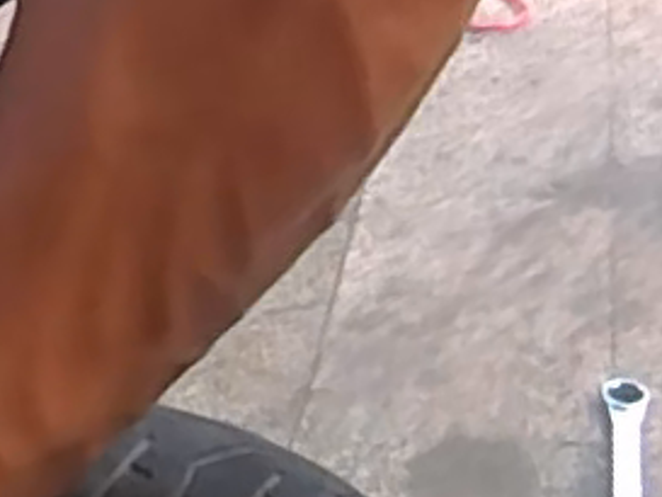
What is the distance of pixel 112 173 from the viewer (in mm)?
255

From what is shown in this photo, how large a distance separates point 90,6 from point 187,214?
42 millimetres

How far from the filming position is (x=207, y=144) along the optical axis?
252mm

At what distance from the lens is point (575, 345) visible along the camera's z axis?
93.1cm

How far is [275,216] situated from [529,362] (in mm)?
676

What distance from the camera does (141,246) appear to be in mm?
262

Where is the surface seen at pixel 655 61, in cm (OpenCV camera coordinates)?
(31.0, -17.8, 128.1)

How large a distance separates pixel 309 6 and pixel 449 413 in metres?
0.67

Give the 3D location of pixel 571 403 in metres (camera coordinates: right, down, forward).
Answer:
(0.156, 0.101, 0.882)

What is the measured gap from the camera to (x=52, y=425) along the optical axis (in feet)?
0.91

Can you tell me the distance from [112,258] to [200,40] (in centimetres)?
4.6

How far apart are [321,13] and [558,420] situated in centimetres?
66.7

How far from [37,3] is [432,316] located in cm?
70.6

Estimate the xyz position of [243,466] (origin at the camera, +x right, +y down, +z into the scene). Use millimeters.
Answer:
(-23, 59, 381)

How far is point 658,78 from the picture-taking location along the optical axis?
1.26 m

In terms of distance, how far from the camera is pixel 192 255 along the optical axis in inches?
10.41

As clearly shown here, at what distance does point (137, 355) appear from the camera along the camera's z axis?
276mm

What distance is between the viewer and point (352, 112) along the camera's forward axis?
0.25m
